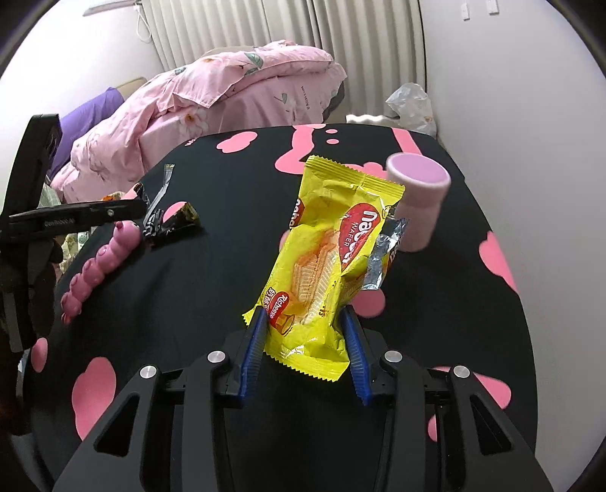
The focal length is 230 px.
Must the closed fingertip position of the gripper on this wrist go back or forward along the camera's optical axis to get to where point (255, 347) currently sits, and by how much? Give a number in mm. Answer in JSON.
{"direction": "back", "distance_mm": 39}

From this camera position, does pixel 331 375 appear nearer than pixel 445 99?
Yes

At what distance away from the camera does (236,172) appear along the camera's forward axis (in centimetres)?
29.2

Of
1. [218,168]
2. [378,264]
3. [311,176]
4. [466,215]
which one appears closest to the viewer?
[378,264]

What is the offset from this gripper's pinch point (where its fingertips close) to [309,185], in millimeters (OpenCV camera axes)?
(3, -79, 13)

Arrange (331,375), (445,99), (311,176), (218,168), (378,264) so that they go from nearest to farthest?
(331,375) → (378,264) → (311,176) → (218,168) → (445,99)

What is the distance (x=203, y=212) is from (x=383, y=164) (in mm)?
228

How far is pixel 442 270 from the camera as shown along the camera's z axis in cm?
16.4

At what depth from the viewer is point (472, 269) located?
0.525 ft

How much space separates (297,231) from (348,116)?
2154mm

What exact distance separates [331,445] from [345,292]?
3.50 inches

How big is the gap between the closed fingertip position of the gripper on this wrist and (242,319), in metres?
0.051

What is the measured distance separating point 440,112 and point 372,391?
1.784 metres

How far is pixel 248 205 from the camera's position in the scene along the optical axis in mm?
238

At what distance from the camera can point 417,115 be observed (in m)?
1.287

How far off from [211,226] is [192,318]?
102mm

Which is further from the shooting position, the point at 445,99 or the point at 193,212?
the point at 445,99

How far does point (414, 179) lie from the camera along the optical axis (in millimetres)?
138

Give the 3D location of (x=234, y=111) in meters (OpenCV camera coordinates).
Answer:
(-0.150, -0.310, 0.424)

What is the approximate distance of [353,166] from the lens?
273mm

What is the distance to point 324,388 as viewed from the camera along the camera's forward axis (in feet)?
0.398

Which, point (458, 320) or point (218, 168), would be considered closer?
point (458, 320)

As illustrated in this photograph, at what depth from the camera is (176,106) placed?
17.69 inches

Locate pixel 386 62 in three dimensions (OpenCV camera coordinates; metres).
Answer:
(0.702, -1.632, 1.395)

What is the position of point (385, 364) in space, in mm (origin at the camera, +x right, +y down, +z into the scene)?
(29, 38, 72)

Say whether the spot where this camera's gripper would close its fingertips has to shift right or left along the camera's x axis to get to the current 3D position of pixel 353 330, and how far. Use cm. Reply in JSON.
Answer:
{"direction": "right", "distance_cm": 2.0}

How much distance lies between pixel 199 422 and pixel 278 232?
0.174 meters
